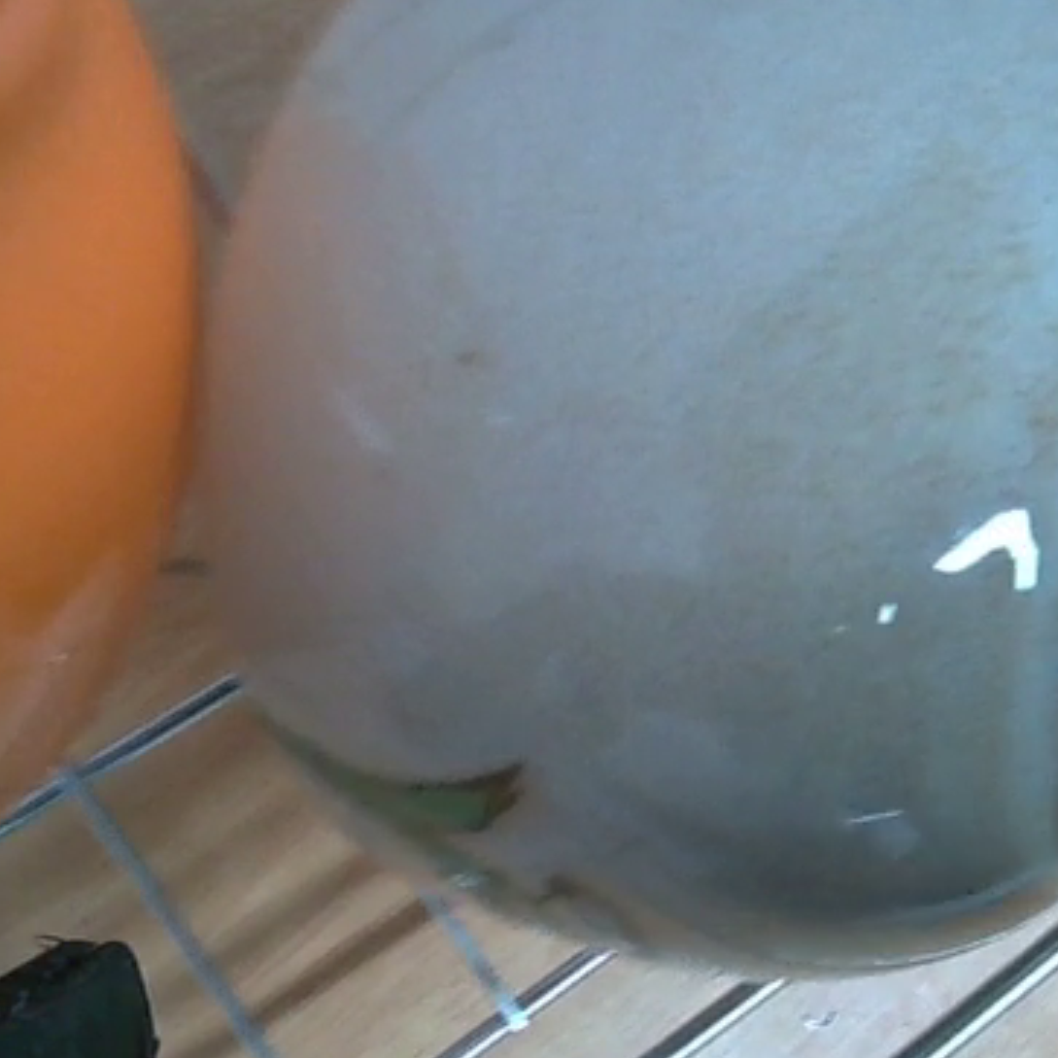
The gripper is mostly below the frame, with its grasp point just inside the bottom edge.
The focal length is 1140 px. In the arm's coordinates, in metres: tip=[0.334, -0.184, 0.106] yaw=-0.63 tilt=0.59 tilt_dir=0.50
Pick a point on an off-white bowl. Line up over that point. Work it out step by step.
Off-white bowl: pixel (782, 339)
Where the gripper would land: (470, 850)
Offset right in the image ≈ 0.004 m
Offset up in the image ≈ 0.052 m
Image right, in the arm's axes = (cos(yaw), sin(yaw)) = (cos(-0.63), sin(-0.63)) = (0.808, -0.589)
Image up, in the arm's axes = (-sin(yaw), cos(yaw)) = (0.589, 0.808)
Move = offset right × image right + offset up × image up = 0.004 × (0.808, -0.589) + 0.052 × (0.589, 0.808) = (0.034, 0.040) m
New position = tip + move = (0.334, -0.184) + (0.034, 0.040) = (0.368, -0.144) m
Length of the move = √(0.034² + 0.040²) = 0.052 m
Lined up before the move (within 0.02 m)? 0.052 ≥ 0.02, so no
